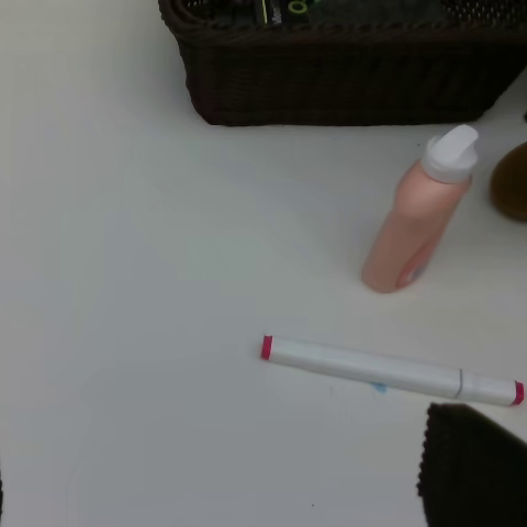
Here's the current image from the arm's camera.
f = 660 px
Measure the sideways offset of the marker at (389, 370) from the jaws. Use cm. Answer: Right by 11.9 cm
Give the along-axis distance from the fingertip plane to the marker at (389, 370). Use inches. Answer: ~9.7 in
